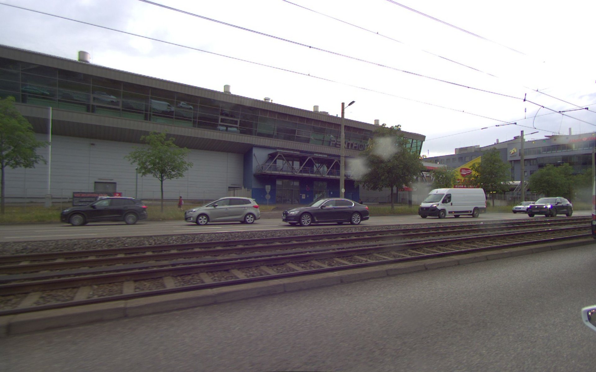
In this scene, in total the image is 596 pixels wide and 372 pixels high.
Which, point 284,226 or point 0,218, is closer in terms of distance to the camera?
point 284,226

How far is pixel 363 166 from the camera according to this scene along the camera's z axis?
3763cm

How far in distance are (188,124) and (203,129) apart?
203 centimetres

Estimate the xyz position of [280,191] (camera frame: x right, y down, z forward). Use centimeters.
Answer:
(-317, 54, 4990)

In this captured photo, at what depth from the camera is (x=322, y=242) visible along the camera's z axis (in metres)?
9.63

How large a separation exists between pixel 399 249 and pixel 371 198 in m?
55.5

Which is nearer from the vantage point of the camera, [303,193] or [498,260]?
[498,260]

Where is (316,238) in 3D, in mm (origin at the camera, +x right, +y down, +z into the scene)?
(574, 1732, 11031)

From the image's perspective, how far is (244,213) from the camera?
60.5 ft

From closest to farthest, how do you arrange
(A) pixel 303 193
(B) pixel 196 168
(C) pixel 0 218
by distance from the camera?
(C) pixel 0 218 < (B) pixel 196 168 < (A) pixel 303 193

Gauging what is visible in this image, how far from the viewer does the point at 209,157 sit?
46.9 metres

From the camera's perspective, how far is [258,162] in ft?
150

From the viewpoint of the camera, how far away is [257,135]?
4692cm

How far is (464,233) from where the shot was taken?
11.6 m

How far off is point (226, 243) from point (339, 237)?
3654 mm

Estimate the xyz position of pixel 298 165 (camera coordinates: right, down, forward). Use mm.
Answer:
(-252, -3814, 52037)

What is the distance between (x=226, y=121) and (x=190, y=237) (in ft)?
120

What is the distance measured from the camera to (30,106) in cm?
3225

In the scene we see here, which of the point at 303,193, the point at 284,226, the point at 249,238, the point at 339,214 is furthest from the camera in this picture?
the point at 303,193

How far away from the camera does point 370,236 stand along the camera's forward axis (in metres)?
10.7

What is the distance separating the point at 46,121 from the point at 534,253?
4386 cm

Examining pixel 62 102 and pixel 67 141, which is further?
pixel 67 141

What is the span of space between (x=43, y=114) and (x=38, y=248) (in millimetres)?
33783
